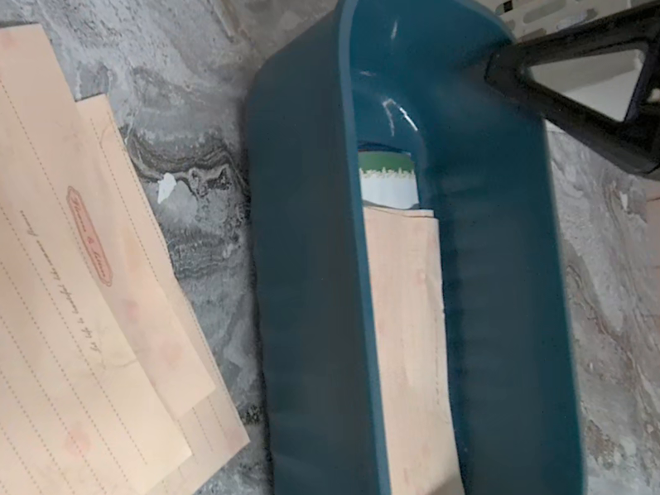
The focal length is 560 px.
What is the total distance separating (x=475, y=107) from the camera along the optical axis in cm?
31.8

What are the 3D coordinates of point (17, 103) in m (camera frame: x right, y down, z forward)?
(-0.100, -0.044, 0.161)

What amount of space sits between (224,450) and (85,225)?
0.098 m

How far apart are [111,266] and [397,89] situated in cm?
19.2

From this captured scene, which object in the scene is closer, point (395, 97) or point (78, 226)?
point (78, 226)

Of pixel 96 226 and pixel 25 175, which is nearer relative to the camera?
pixel 25 175

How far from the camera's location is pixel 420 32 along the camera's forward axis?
0.930 ft

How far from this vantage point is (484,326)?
32.0cm

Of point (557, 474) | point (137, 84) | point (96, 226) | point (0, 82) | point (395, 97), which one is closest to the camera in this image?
point (0, 82)

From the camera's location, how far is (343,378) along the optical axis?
19.7 cm

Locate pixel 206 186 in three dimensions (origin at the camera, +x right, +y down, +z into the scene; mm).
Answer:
(-52, -23, 226)

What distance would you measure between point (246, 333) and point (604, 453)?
0.388 meters

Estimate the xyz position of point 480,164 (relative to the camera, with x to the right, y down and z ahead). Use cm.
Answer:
(7.3, -4.0, 32.3)

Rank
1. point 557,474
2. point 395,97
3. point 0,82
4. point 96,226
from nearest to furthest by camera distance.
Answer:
point 0,82 → point 96,226 → point 557,474 → point 395,97

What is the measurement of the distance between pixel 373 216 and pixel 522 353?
0.324ft

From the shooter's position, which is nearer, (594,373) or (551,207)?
(551,207)

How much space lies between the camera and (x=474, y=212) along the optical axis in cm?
32.6

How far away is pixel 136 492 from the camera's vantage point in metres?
0.180

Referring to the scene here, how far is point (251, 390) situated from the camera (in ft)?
0.763

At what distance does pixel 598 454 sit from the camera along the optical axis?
19.81 inches

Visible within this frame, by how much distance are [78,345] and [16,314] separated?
2.4 centimetres

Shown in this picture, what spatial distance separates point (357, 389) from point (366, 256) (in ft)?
0.136

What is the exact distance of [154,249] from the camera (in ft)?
0.659
